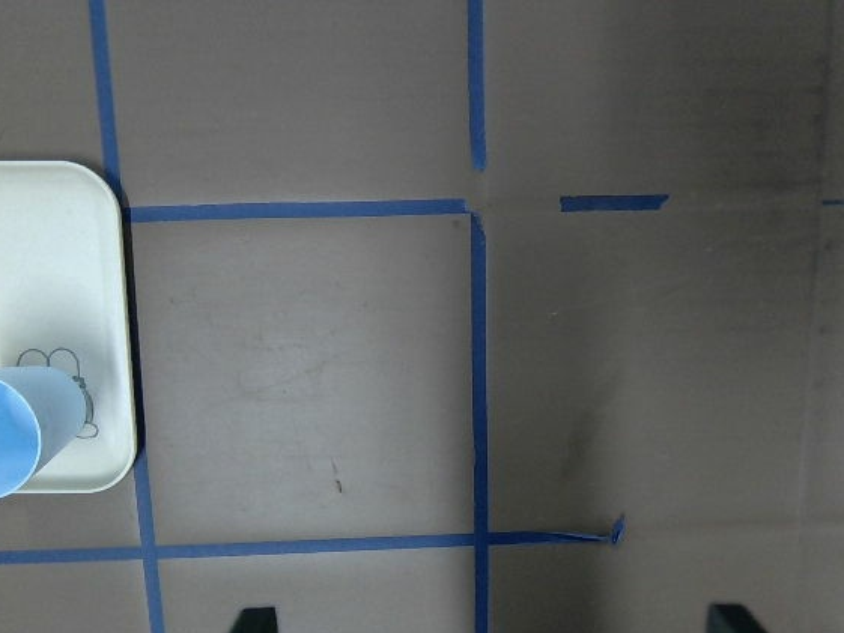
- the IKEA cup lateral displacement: 12 in left.
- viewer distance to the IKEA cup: 18 in.
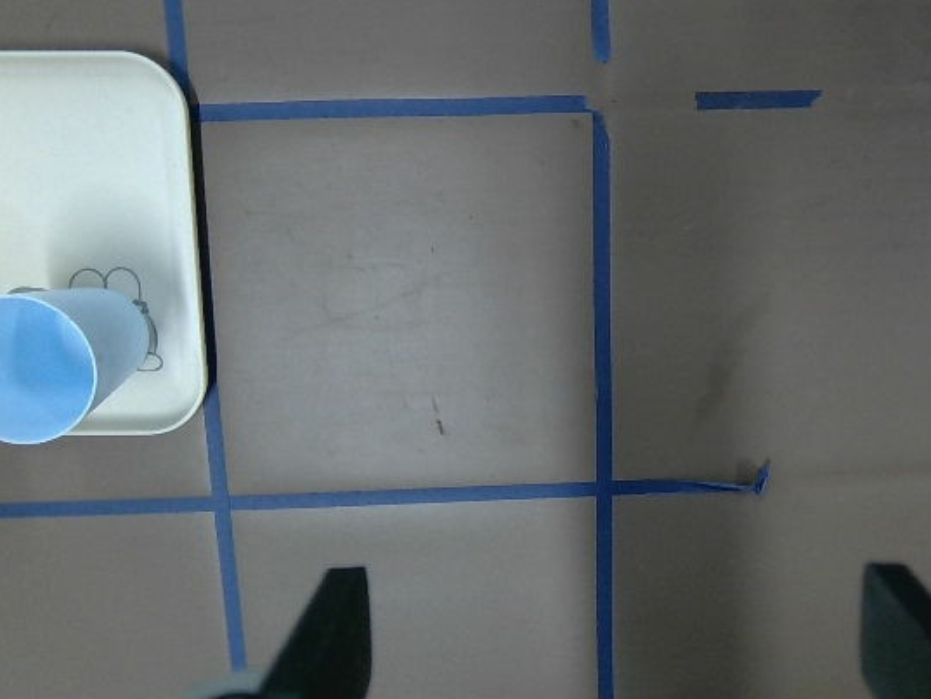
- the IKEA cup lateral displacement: 10 in left.
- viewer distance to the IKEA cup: 16 in.
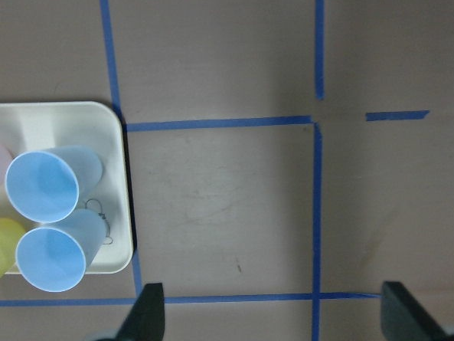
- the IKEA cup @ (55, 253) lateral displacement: 10 in left.
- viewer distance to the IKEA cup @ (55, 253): 17 in.
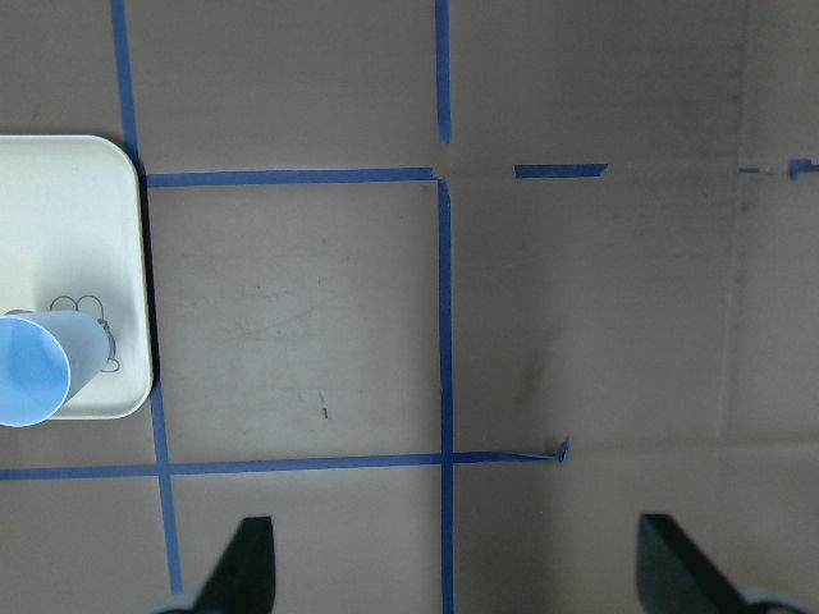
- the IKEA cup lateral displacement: 12 in left.
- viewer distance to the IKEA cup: 18 in.
